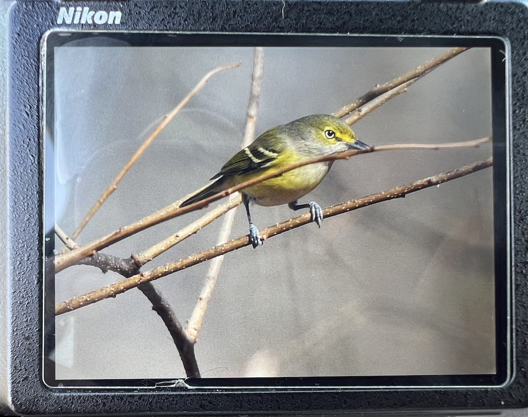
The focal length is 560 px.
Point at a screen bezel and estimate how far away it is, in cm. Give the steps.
Position in the image: (314, 40)
Opposite edges: (45, 170), (507, 230)
Size in pixels = √((507 − 45)² + (230 − 170)²) = 466 px
Actual size ≈ 7.0 cm
Distance = focal length × actual size ÷ size in pixels = 560 × 7.0 ÷ 466 = 8.4 cm
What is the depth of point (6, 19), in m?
0.085
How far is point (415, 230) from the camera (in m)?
0.084
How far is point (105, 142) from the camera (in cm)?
8.4
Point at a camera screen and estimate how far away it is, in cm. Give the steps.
Position in the image: (286, 227)
Opposite edges: (45, 208), (504, 215)
Size in pixels = √((504 − 45)² + (215 − 208)²) = 459 px
Actual size ≈ 6.9 cm
Distance = focal length × actual size ÷ size in pixels = 560 × 6.9 ÷ 459 = 8.4 cm
